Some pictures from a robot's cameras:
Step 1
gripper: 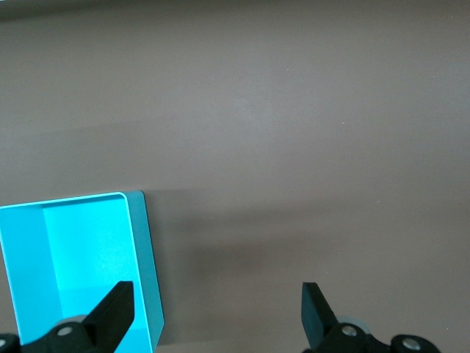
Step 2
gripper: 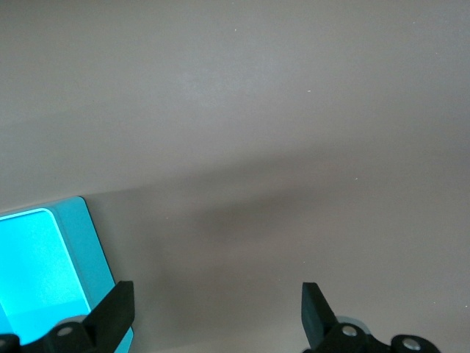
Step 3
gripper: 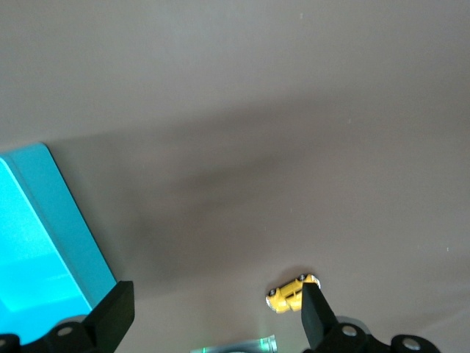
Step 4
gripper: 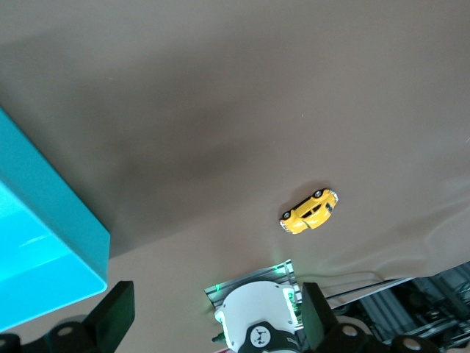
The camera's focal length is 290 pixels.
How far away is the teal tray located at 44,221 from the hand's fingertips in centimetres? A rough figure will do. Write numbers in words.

Twenty-seven centimetres

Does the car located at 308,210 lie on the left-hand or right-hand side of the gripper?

Right

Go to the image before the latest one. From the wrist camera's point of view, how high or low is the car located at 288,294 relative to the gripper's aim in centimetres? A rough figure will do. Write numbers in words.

Twenty centimetres down

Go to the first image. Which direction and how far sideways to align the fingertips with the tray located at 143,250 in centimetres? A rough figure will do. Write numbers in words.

Seventeen centimetres to the left

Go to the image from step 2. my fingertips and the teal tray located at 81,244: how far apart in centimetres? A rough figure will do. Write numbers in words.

Thirty-eight centimetres

